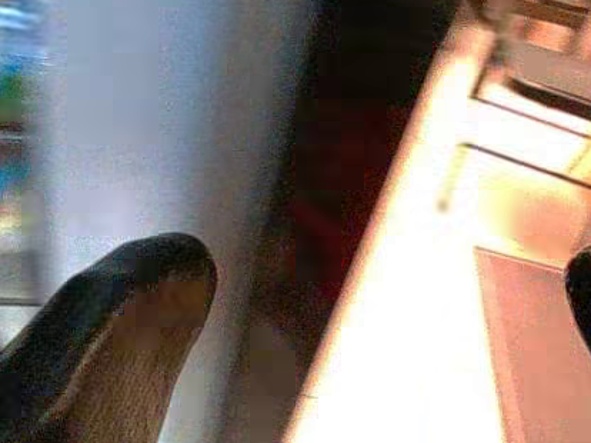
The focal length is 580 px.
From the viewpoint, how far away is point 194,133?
0.369 ft

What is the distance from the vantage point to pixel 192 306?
98 millimetres

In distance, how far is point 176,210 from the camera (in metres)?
0.124

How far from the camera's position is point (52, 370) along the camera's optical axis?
6.3 cm

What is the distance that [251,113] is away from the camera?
11.2cm

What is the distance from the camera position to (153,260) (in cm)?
8.5

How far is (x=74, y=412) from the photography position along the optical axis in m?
0.062

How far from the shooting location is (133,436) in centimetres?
7.6

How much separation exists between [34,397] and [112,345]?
1.0cm

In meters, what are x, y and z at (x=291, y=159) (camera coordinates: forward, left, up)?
(0.116, 0.001, 0.013)

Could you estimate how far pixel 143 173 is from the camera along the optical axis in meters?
0.120

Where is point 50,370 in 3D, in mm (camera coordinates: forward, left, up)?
(63, 26, -16)

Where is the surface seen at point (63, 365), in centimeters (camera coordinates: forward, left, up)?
(6.4, 2.5, -1.5)
